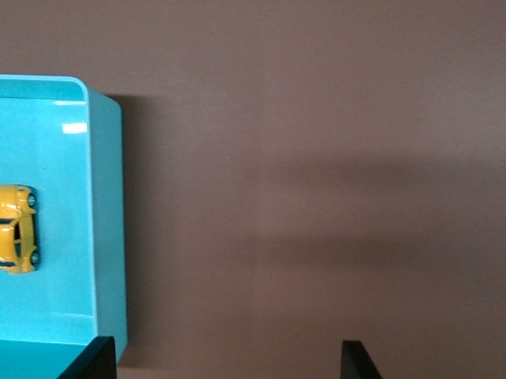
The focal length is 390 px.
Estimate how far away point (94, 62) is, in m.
0.41
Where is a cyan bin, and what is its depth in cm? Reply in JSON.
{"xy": [40, 133], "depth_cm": 43.5}
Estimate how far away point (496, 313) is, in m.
0.45
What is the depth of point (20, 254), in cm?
43.5
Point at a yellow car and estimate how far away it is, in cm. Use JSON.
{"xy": [9, 237], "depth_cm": 42.3}
